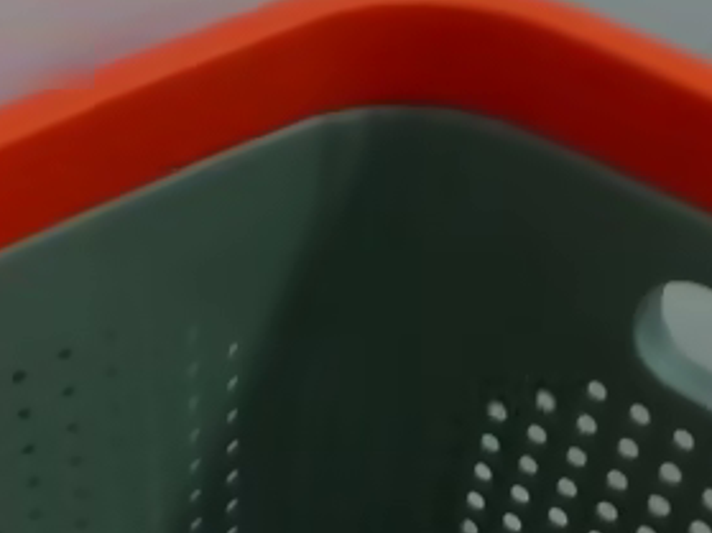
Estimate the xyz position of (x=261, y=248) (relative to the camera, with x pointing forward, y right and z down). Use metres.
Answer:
(0.318, -0.019, -0.004)

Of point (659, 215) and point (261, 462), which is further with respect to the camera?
point (261, 462)

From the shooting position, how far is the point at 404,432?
358 mm

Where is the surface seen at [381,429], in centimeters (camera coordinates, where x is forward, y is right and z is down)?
(35.8, 0.6, 3.8)

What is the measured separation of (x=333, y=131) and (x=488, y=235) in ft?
0.13

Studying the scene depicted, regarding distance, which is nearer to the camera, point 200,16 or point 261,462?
point 200,16

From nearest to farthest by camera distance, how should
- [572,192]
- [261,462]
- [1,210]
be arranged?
1. [1,210]
2. [572,192]
3. [261,462]

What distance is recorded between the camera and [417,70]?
309mm

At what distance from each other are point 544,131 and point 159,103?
7.6 cm

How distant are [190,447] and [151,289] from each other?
52 millimetres

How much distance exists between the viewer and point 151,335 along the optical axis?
1.016ft

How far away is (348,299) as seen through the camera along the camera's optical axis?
0.34m

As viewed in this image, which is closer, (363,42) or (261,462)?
(363,42)

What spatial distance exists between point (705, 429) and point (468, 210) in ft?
0.21

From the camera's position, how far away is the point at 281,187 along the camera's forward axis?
0.31 meters

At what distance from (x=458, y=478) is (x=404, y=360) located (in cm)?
3.6

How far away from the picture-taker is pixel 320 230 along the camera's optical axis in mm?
324

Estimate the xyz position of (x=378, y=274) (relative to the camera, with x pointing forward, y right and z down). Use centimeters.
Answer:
(33.3, 0.5, 0.2)

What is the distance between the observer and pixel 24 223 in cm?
27.2

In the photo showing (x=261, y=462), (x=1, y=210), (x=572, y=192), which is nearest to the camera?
(x=1, y=210)

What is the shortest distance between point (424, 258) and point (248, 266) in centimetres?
3.8

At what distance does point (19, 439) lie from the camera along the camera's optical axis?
30.0 centimetres

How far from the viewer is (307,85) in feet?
0.99
